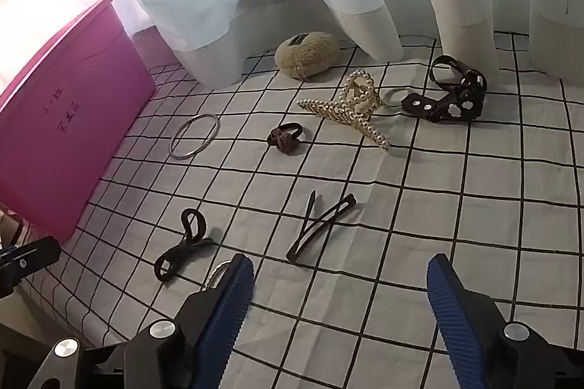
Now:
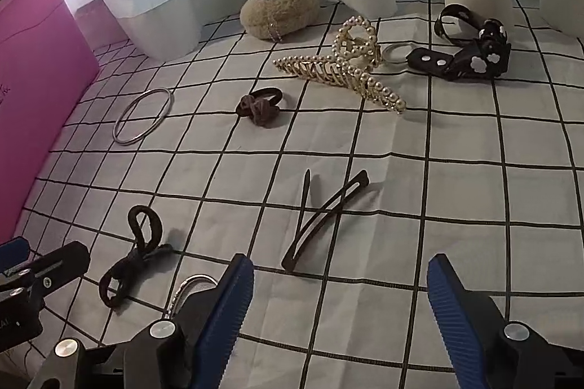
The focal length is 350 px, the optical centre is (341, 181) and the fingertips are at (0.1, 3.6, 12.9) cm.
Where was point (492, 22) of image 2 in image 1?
[472, 73]
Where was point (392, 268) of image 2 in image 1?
[361, 266]
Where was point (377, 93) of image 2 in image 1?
[369, 134]
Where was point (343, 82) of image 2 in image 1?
[348, 122]
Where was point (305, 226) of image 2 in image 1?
[306, 230]
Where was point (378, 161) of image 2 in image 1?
[365, 187]
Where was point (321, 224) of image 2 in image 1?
[318, 230]
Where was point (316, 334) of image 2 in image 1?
[304, 307]
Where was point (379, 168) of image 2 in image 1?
[364, 192]
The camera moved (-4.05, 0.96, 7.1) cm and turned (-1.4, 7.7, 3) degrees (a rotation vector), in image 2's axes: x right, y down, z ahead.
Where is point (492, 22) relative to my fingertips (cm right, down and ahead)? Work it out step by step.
Match in image 1: (472, 73)
Lens distortion: too large to triangulate
Depth ≈ 22.3 cm
Right of the camera ≈ 11.2 cm
Down from the camera ≈ -11.9 cm
From the fingertips = (right, down, depth) - fingertips = (11.2, -11.9, 22.3) - (0.1, 3.6, 12.9) = (11.1, -15.5, 9.4) cm
Would closing now pinch that exact spot? no
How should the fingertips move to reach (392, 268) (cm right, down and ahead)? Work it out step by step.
Match in image 1: (361, 266)
Lens distortion: small
Corrected for the turn = (361, 266) rotated by (1.4, -7.7, -3) degrees = (318, 257)
Parallax in x = 318 - 392 = -74 px
Pixels from centre = 318 - 341 = -23 px
Depth = (focal length * move right - pixels from centre * move ahead) / parallax = (350 * (-4.05) - (-23) * 7.1) / (-74) = (-1417.5 - (-163.3)) / (-74) = -1254.2 / (-74) = 16.9 cm
Right of the camera ≈ 2.5 cm
Down from the camera ≈ 4.4 cm
From the fingertips = (right, down, depth) - fingertips = (2.5, 4.4, 16.9) - (0.1, 3.6, 12.9) = (2.4, 0.8, 4.0) cm
Would closing now pinch that exact spot? no
